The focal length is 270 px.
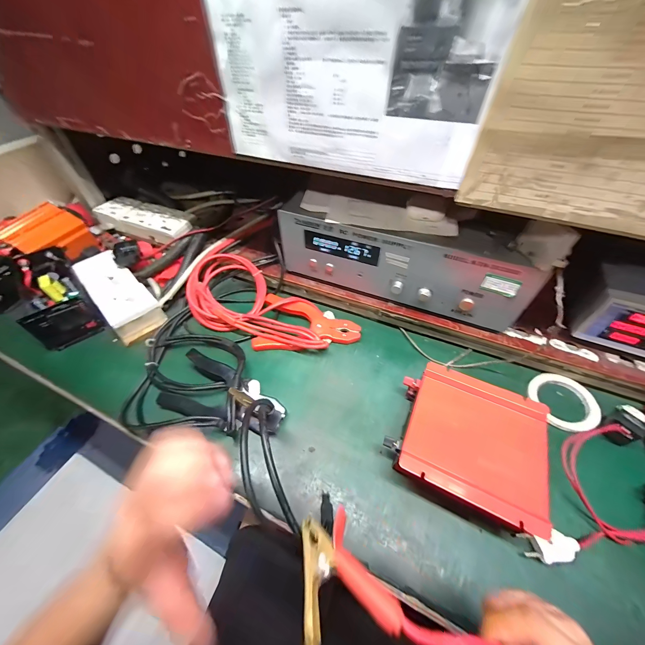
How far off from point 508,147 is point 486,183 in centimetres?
3.7

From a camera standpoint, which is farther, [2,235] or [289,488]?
[2,235]

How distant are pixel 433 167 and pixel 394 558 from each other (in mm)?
475

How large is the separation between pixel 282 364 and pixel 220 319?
174 mm

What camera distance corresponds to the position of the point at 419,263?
1.485 feet

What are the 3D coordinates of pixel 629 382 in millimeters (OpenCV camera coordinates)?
(470, 93, 420)

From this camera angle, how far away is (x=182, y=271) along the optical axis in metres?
0.62

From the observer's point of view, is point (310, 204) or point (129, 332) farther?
point (129, 332)

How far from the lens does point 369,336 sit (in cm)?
54.8

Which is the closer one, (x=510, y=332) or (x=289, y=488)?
(x=289, y=488)

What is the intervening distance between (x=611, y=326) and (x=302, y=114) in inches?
21.49

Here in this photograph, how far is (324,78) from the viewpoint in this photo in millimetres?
304

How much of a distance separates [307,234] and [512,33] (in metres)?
0.34

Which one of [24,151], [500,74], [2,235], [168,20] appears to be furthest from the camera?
[24,151]

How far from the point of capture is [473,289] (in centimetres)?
43.8

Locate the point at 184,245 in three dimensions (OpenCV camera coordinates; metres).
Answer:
(-0.325, -0.182, 0.646)

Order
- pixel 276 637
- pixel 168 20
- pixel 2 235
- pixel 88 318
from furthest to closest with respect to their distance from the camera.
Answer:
pixel 2 235 → pixel 88 318 → pixel 276 637 → pixel 168 20

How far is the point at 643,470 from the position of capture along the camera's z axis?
0.39m

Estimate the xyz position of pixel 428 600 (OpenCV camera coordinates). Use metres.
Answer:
(0.119, 0.312, 0.307)

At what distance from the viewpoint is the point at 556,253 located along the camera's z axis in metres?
0.35

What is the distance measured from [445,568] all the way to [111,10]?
0.85 metres

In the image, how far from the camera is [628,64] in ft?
0.71

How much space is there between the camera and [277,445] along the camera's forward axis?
42.1 cm
